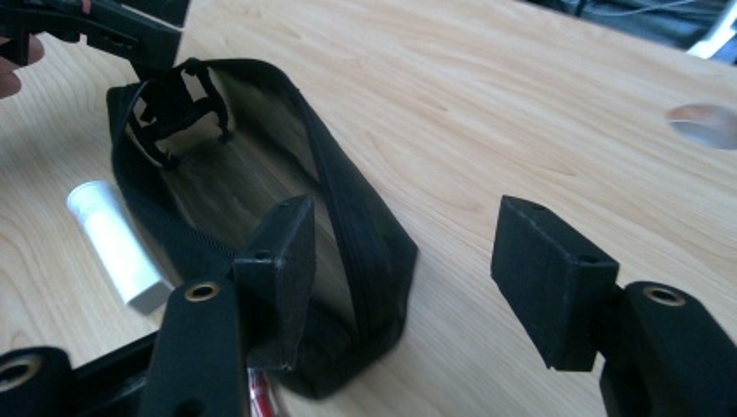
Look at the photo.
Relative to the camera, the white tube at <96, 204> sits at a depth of 21.0 cm.
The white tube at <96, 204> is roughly 2.1 cm across.
